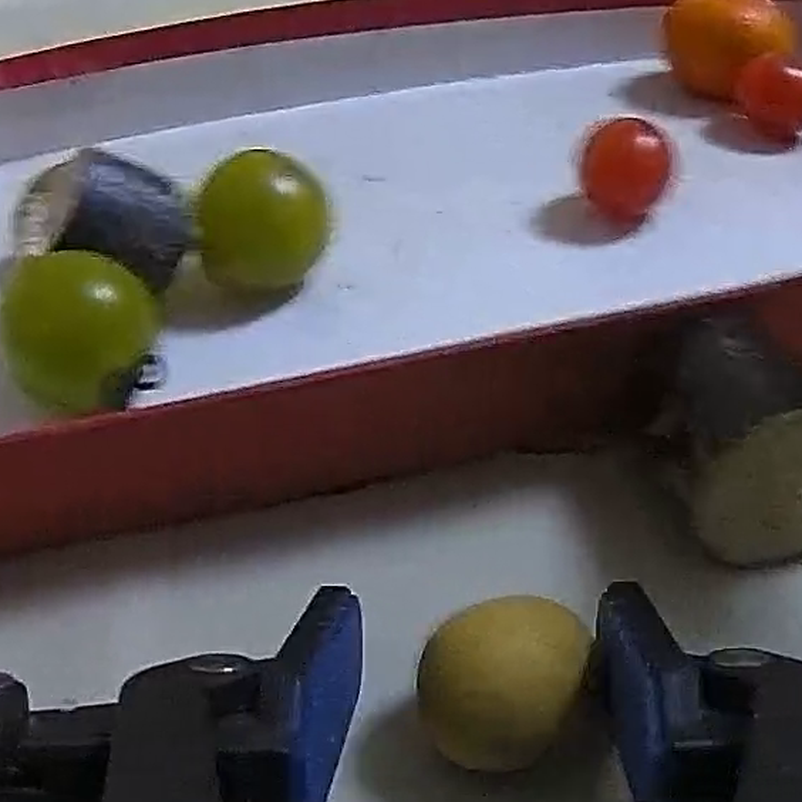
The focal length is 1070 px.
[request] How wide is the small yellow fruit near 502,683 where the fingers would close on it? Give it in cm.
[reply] 2.2 cm.
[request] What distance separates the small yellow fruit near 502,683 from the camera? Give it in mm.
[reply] 129 mm.
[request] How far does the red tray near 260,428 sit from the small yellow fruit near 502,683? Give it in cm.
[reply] 7.0 cm.
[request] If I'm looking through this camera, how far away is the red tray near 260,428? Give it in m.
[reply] 0.180 m.
